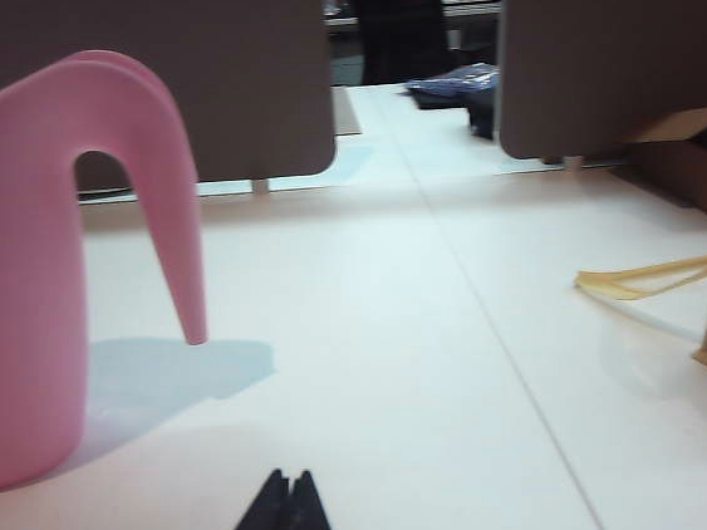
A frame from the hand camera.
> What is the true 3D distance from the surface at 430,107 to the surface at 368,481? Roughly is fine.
Around 963mm
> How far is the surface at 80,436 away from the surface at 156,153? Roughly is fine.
Around 186mm
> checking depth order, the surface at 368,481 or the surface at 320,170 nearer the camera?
The surface at 368,481
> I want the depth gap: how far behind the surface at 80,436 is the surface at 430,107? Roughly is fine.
Around 811mm
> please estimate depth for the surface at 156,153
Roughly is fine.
Around 271mm
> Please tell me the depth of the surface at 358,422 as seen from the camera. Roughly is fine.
Around 347mm
